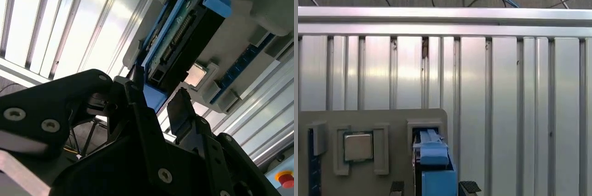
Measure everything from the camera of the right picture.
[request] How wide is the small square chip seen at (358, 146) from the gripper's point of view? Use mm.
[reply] I'd put it at 32 mm.
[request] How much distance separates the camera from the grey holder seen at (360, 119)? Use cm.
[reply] It's about 29.4 cm away.
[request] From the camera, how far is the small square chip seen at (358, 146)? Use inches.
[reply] That's 11.2 in.
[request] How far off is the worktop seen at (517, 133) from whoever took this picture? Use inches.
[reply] It's roughly 12.1 in from the lens.
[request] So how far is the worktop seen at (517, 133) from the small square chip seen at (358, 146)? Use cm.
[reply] My estimate is 19.7 cm.
